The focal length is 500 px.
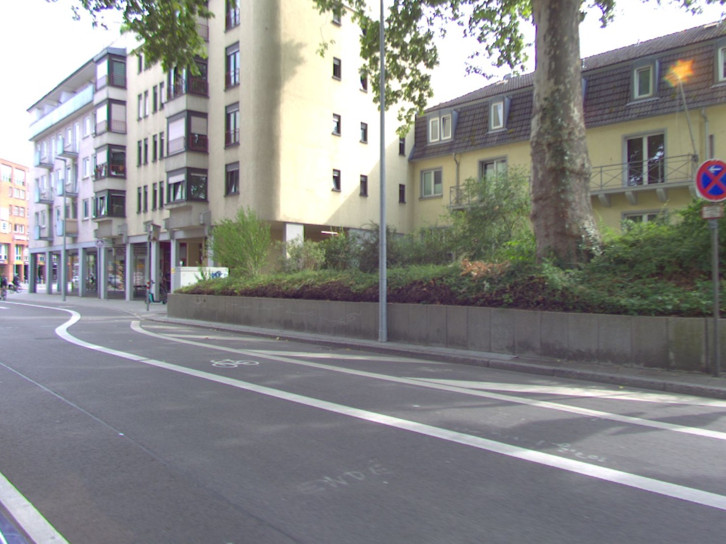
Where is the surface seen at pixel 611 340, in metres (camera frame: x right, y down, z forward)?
(3.98, 1.06, 7.90)

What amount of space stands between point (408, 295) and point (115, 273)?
3526cm

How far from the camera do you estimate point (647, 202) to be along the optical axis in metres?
20.1

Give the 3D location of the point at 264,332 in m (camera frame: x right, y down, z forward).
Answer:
(-2.65, 1.58, 13.77)

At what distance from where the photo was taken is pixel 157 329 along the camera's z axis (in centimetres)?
1546

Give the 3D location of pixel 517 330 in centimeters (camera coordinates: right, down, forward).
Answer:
(280, 103, 902)

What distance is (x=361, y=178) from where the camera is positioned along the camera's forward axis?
83.9 feet

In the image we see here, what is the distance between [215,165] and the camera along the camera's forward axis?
23.9 meters

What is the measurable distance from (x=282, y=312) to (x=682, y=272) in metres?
9.49

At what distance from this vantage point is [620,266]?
9.35 metres

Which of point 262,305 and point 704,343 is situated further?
point 262,305

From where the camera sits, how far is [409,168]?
28665mm

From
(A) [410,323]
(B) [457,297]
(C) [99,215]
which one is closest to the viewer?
(B) [457,297]

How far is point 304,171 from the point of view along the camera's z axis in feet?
74.6

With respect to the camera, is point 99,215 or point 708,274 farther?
point 99,215

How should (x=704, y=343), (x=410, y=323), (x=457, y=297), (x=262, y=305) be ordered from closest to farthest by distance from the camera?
1. (x=704, y=343)
2. (x=457, y=297)
3. (x=410, y=323)
4. (x=262, y=305)

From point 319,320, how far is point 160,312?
39.0ft

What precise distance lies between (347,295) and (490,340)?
4.14 meters

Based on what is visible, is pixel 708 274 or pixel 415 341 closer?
pixel 708 274

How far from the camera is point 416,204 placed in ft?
94.4

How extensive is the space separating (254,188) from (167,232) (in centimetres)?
757

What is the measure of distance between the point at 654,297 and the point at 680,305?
0.48m

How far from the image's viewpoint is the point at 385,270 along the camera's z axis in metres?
13.1
